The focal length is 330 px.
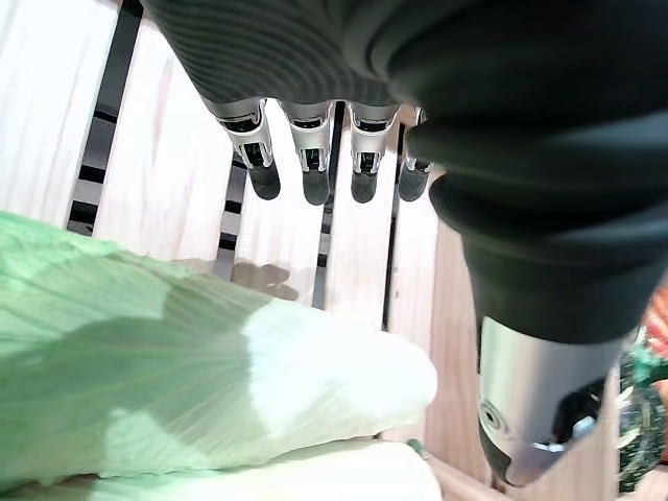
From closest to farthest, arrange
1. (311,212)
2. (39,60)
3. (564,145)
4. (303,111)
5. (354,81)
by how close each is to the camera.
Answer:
(564,145) → (354,81) → (303,111) → (39,60) → (311,212)

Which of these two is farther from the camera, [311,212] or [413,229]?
[413,229]

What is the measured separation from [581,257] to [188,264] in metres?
0.22

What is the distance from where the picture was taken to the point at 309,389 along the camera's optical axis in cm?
19.5

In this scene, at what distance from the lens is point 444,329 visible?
0.36 m

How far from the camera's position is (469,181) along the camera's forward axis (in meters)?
0.07

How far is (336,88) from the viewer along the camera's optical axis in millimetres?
81

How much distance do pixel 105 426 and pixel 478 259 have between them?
150 mm

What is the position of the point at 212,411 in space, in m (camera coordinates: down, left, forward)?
(0.071, 0.063, 0.162)

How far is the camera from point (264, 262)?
0.851 feet

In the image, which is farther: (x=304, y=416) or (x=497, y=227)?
(x=304, y=416)

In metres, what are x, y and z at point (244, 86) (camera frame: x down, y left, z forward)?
(-0.048, 0.025, 0.086)

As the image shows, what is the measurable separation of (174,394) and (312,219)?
178mm

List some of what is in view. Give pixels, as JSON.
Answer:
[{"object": "cabbage", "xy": [208, 375]}]

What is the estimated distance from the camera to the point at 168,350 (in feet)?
0.51

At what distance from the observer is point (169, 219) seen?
0.22 metres

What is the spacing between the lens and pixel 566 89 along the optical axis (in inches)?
1.89

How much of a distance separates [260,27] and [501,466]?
5.38 inches
